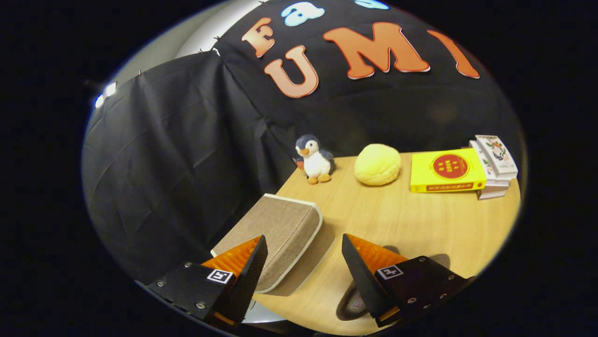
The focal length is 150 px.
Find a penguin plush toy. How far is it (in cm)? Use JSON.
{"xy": [314, 160], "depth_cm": 63.7}
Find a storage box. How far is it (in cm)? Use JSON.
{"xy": [275, 229], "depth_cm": 31.0}
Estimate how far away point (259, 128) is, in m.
1.018
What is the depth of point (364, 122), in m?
0.652
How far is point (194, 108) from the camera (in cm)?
71.5
